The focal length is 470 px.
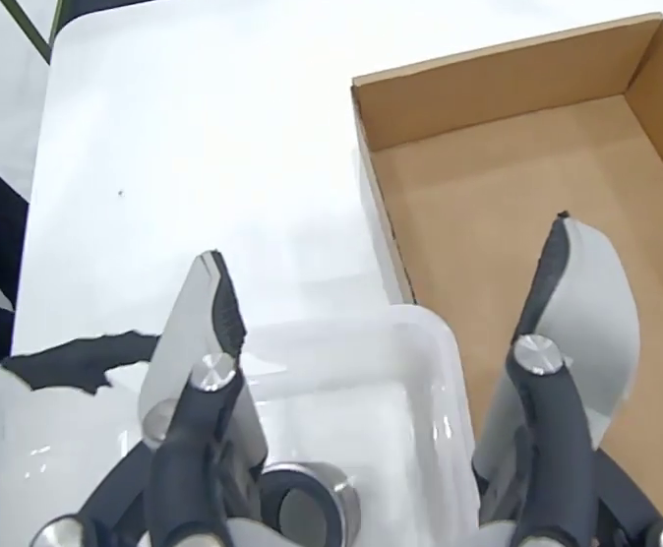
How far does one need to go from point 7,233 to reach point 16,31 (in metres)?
0.985

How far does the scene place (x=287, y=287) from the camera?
30.5 cm

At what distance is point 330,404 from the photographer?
0.890ft

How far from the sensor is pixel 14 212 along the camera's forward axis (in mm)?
748

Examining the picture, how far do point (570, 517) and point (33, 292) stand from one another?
0.355 metres

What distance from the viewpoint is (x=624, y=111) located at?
1.006 feet

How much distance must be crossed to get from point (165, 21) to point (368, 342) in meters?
0.362

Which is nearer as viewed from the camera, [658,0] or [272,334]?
[272,334]

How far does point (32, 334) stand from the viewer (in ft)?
1.050

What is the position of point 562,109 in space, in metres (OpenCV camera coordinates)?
(0.164, -0.118, 0.315)

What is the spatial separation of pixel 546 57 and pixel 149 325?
0.301 metres

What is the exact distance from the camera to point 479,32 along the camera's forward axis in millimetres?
357

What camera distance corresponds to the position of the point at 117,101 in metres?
0.386

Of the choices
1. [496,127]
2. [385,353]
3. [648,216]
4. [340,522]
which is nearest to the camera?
[340,522]

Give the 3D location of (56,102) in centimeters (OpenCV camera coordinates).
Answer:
(-22.3, -13.7, 39.5)

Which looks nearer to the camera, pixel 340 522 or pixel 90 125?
pixel 340 522

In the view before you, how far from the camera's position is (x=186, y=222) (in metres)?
0.334
